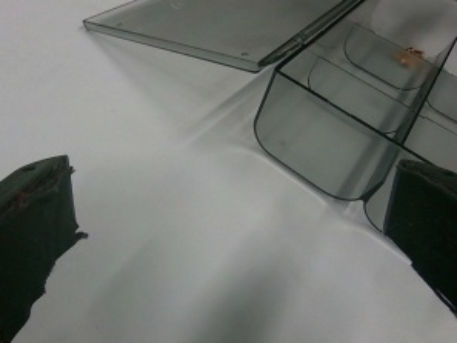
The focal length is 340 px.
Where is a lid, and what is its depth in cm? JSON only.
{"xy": [236, 20], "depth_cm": 24.5}
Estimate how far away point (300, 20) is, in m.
0.26
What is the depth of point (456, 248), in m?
0.07
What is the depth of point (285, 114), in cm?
14.6
